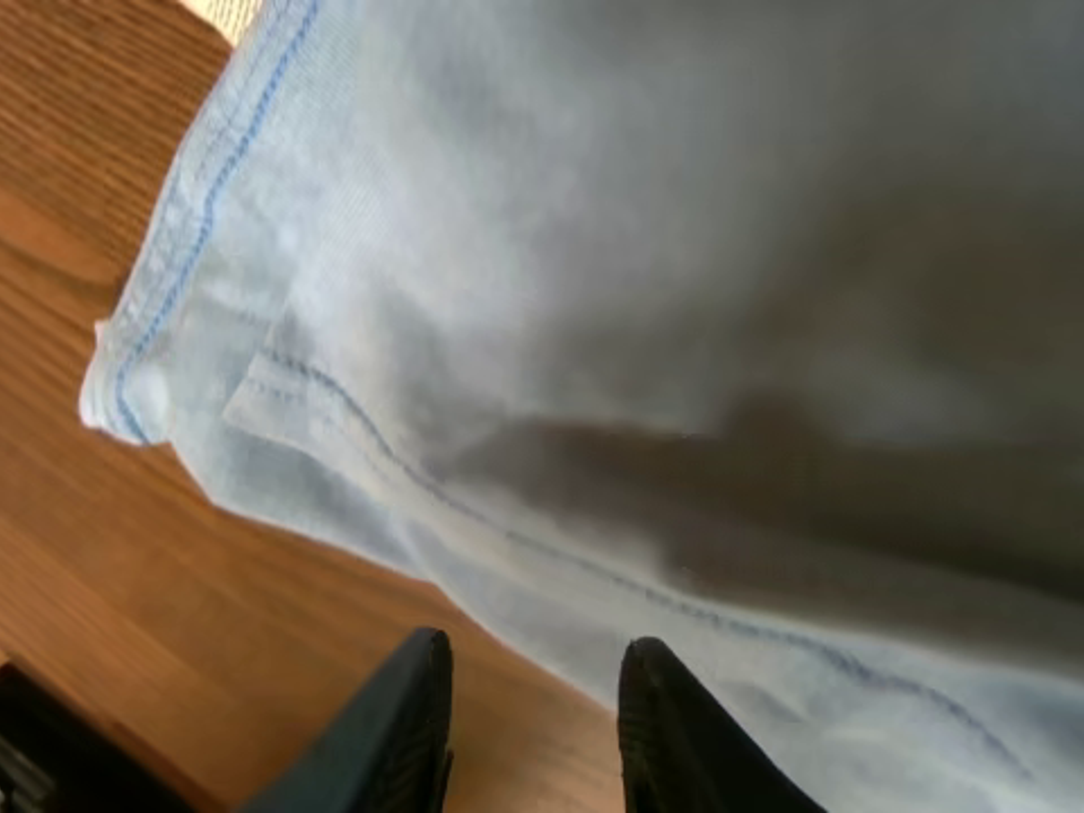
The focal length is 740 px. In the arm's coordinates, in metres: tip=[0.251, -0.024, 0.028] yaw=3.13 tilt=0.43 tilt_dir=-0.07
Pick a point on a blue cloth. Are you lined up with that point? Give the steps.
Blue cloth: at (701, 317)
Spot straight below the gripper: (625, 527)
Offset right in the picture ≈ 0.010 m
Offset up in the picture ≈ 0.038 m
Picture right, in the arm's axes = (cos(yaw), sin(yaw)) = (cos(3.13), sin(3.13)) = (-1.000, 0.012)
Picture up, in the arm's axes = (-sin(yaw), cos(yaw)) = (-0.012, -1.000)
Move = offset right · picture right + offset up · picture up = 0.010 · (-1.000, 0.012) + 0.038 · (-0.012, -1.000) = (-0.010, -0.038) m
Target = tip + move = (0.251, -0.024) + (-0.010, -0.038) = (0.241, -0.062) m
Distance to move = √((-0.010)² + (-0.038)²) = 0.039 m
Lined up (within 0.02 m)? 0.039 ≥ 0.02, so no
